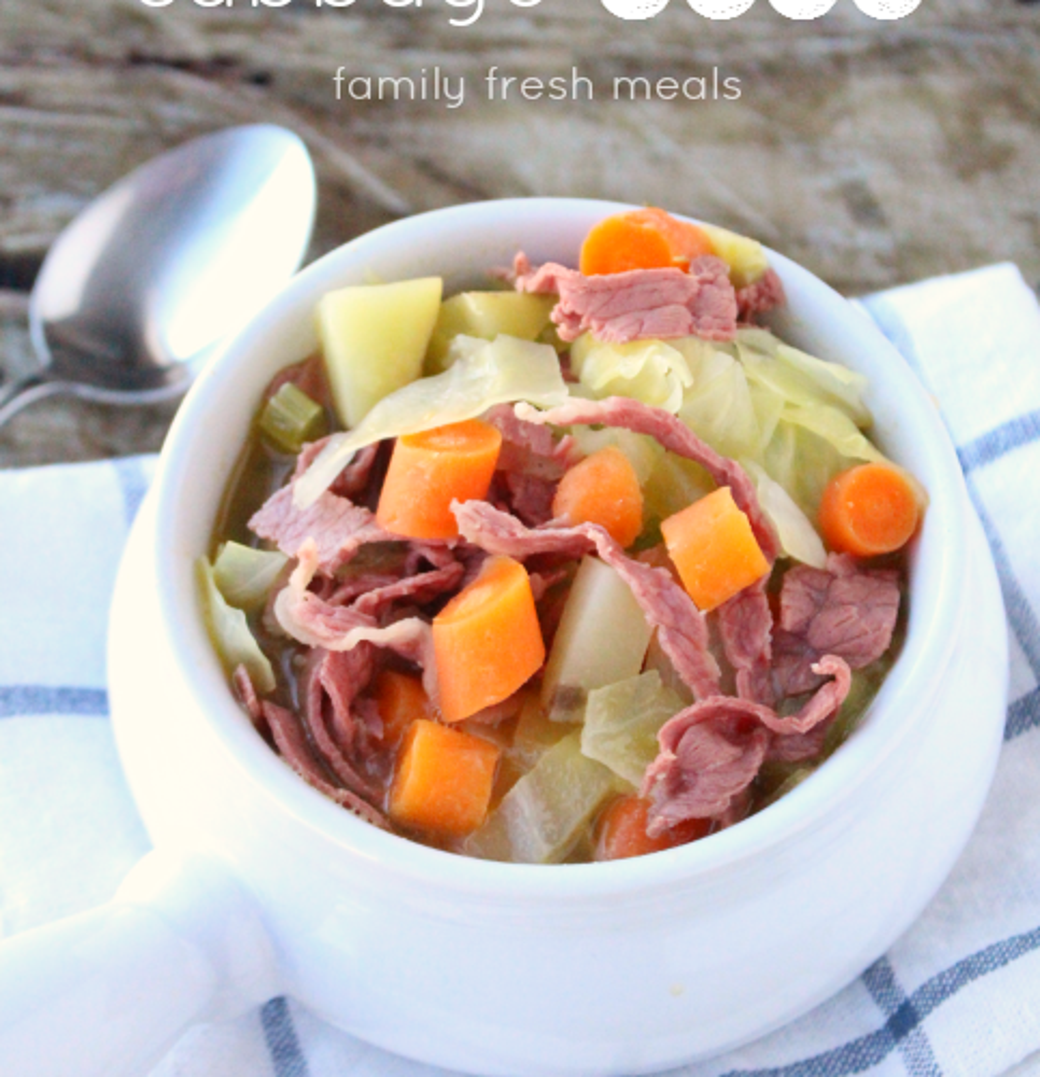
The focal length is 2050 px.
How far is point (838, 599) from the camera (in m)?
0.33
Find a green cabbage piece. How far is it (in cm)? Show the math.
Pixel: (446, 401)
Edges: (296, 483), (552, 350)
Size in pixels = sqrt((552 - 296)^2 + (483 - 350)^2) = 288 px
Actual size: about 4.8 cm
Distance = focal length * actual size / size in pixels = 2050 * 4.8 / 288 = 34.2 cm
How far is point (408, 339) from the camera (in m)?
0.35
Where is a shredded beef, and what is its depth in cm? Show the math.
Pixel: (668, 440)
Edges: (520, 403), (778, 539)
Size in pixels = sqrt((778 - 520)^2 + (539 - 403)^2) = 292 px
Actual size: about 4.6 cm
Distance = focal length * actual size / size in pixels = 2050 * 4.6 / 292 = 32.3 cm
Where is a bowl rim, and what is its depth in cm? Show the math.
Pixel: (560, 877)
Edges: (160, 580), (942, 670)
Size in pixels = sqrt((942 - 160)^2 + (670 - 580)^2) = 787 px
Actual size: about 11.9 cm
Distance = focal length * actual size / size in pixels = 2050 * 11.9 / 787 = 31.0 cm
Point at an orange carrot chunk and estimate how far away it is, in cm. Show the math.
Pixel: (487, 640)
Edges: (459, 720), (515, 561)
Size in pixels = sqrt((515 - 459)^2 + (720 - 561)^2) = 169 px
Actual size: about 2.6 cm
Distance = focal length * actual size / size in pixels = 2050 * 2.6 / 169 = 31.5 cm
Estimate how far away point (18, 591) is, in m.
0.38
